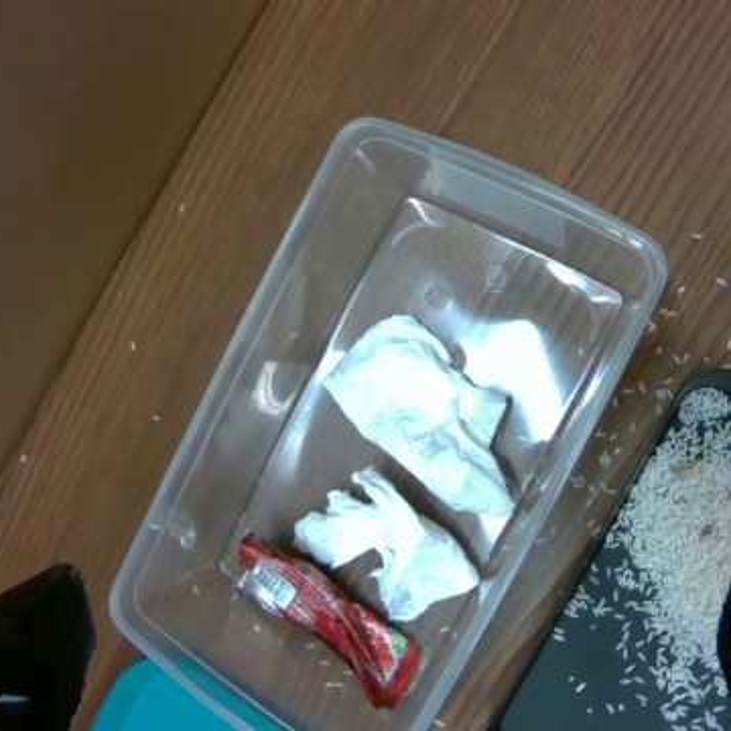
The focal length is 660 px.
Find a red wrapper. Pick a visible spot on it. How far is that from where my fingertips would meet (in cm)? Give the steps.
Where the fingertips would meet: pixel (400, 604), depth ~ 9.5 cm
Red wrapper: pixel (283, 581), depth ~ 41.4 cm
Forward = object depth - fingertip depth = 41.4 - 9.5 = 31.9 cm
Right of the fingertips ~ -7.4 cm
Down from the fingertips ~ 10.3 cm
Distance = sqrt(forward**2 + right**2 + down**2) = sqrt(31.9**2 + (-7.4)**2 + 10.3**2) = 34.3 cm
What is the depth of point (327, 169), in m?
0.35
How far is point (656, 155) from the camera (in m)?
0.40
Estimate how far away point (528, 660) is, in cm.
40.1
